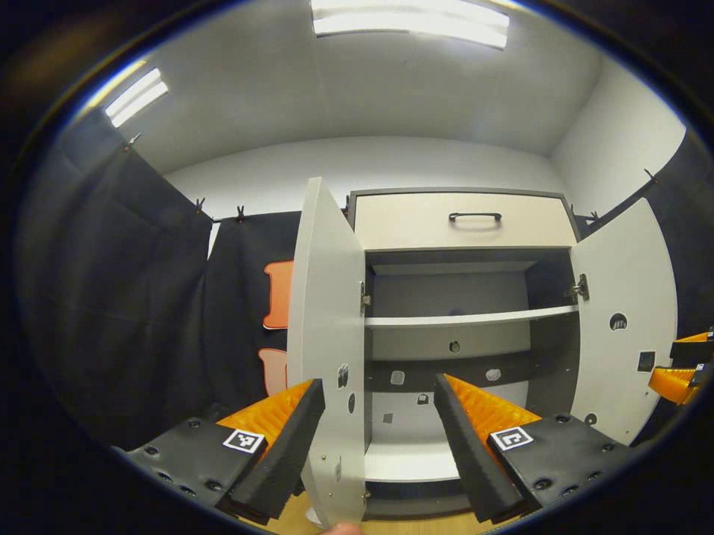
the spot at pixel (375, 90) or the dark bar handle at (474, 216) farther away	the spot at pixel (375, 90)
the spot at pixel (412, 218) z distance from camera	45.2 centimetres
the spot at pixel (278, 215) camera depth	96.3 centimetres
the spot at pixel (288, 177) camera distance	167.4 centimetres
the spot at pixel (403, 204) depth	47.0 centimetres
